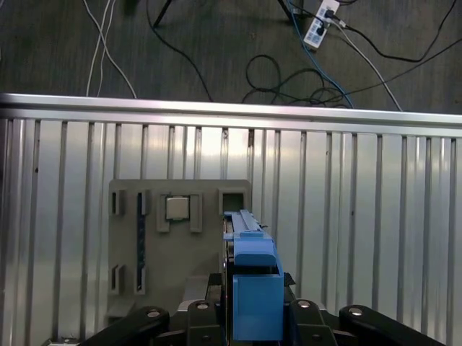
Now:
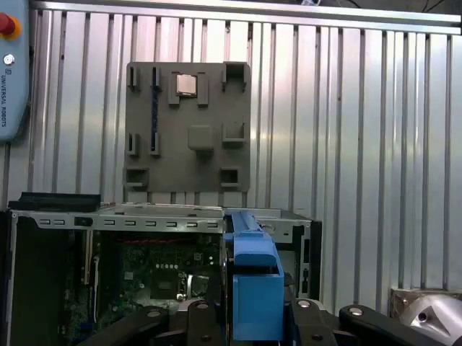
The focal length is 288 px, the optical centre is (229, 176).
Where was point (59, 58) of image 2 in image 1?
[33, 172]
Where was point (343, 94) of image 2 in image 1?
[357, 209]
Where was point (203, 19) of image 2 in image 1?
[196, 126]
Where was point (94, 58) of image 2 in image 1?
[72, 173]
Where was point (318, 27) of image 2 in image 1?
[329, 132]
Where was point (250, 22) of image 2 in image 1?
[250, 128]
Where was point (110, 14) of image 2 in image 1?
[89, 121]
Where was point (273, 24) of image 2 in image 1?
[277, 130]
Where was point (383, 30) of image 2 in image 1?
[403, 134]
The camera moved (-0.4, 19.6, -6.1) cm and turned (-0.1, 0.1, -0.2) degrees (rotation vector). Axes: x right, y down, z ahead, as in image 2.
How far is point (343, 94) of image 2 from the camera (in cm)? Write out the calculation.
Match in image 1: (357, 209)
Lens distortion: small
Without the rotation = (357, 209) rotated by (0.1, -0.1, 0.2) degrees = (356, 209)
Disparity in y = 209 − 94 = 115 px
Pixels from centre = 209 − 176 = 33 px
Depth = (focal length × move down − pixels from centre × move ahead) / disparity = (288 × 19.6 − 33 × (-6.1)) / 115 = (5644.8 − (-201.3)) / 115 = 5846.1 / 115 = 50.8 cm
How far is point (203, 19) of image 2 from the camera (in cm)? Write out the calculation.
Match in image 1: (196, 126)
Lens distortion: small
Without the rotation = (196, 126) rotated by (0.1, -0.1, 0.2) degrees = (196, 125)
Disparity in y = 125 − 19 = 106 px
Pixels from centre = 125 − 176 = -51 px
Depth = (focal length × move down − pixels from centre × move ahead) / disparity = (288 × 19.6 − (-51) × (-6.1)) / 106 = (5644.8 − 311.1) / 106 = 5333.7 / 106 = 50.3 cm
